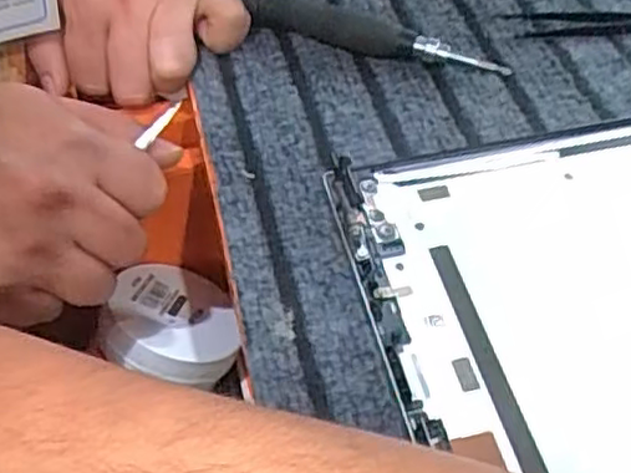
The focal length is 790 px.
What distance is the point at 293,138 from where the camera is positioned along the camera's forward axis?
1.256ft

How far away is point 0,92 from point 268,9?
16.2 centimetres

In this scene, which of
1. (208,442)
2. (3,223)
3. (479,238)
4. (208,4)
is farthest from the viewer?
(208,4)

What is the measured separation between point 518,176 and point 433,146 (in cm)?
4.2

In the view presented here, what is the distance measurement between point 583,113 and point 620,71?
40 millimetres

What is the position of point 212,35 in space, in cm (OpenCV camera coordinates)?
(-5.5, -10.8, 42.0)

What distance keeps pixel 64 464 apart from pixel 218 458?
43 millimetres

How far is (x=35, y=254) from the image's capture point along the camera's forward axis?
323 millimetres

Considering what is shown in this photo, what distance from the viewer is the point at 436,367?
0.30 meters

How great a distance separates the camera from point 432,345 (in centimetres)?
30.8

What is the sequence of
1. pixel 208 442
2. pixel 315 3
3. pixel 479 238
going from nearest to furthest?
1. pixel 208 442
2. pixel 479 238
3. pixel 315 3

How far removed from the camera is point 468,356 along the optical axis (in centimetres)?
30.7

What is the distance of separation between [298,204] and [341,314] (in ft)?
0.21

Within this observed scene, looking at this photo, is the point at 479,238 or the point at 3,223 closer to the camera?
the point at 3,223

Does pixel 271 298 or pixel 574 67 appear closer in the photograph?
pixel 271 298

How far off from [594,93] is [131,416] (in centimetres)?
29.6

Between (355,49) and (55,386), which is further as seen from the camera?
(355,49)

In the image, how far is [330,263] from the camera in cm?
33.6

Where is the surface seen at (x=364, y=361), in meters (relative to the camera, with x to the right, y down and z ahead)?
(0.019, 0.048, 0.305)

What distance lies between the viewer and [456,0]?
455 millimetres

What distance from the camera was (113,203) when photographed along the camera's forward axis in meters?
0.34

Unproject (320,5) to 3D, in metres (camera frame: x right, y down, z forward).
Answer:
(0.003, -0.131, 0.443)

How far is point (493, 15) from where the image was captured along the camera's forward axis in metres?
0.45
